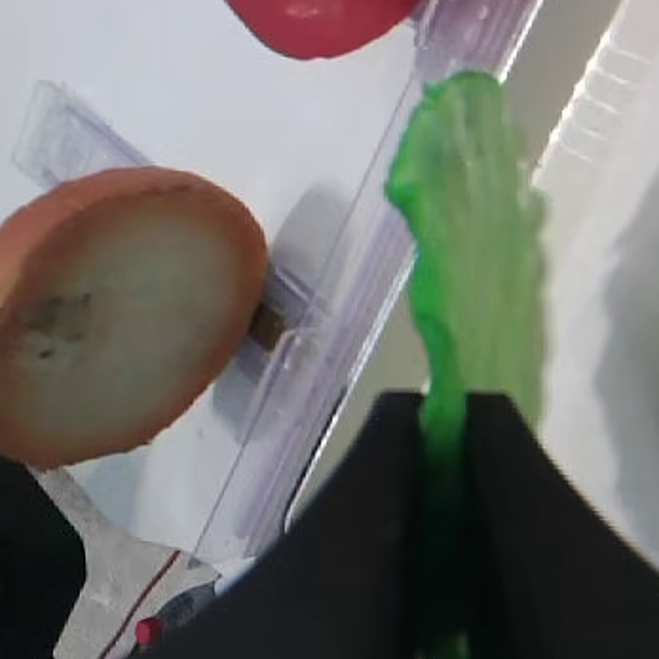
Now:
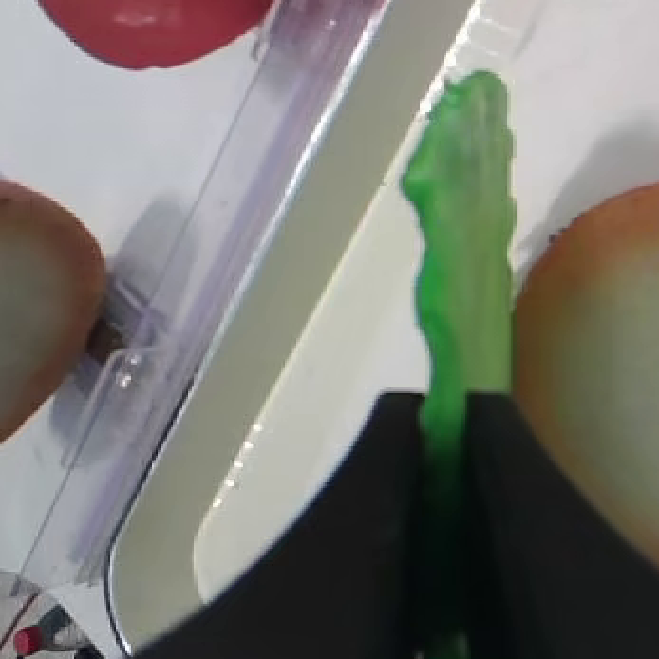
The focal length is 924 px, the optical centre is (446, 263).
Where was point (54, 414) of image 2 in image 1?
[215, 398]
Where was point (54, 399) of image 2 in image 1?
[216, 383]
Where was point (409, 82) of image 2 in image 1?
[566, 65]
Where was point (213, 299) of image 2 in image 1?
[370, 282]
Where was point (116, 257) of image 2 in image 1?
[274, 245]
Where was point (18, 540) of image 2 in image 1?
[184, 517]
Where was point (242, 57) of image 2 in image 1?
[400, 47]
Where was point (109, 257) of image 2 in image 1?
[269, 244]
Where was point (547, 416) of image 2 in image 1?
out of view
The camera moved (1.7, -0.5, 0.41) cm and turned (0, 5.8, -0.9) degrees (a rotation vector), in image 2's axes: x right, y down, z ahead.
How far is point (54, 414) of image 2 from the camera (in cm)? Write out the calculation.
In image 1: (215, 398)
Lens distortion: small
Without the rotation = (215, 398) rotated by (0, -5.8, 0.9) degrees = (110, 398)
Parallax in x = 110 - 54 = 56 px
Pixels from centre = 110 - 446 = -336 px
Depth = (focal length * move right - pixels from centre * move ahead) / parallax = (924 * 1.7 - (-336) * 0.41) / 56 = (1570.8 - (-137.76)) / 56 = 1708.56 / 56 = 30.5 cm
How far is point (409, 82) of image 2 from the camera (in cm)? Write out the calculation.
In image 1: (566, 65)
Lens distortion: small
Without the rotation = (566, 65) rotated by (0, -5.8, 0.9) degrees = (475, 68)
Parallax in x = 475 - 409 = 66 px
Pixels from centre = 475 - 446 = 29 px
Depth = (focal length * move right - pixels from centre * move ahead) / parallax = (924 * 1.7 - 29 * 0.41) / 66 = (1570.8 - 11.89) / 66 = 1558.91 / 66 = 23.6 cm
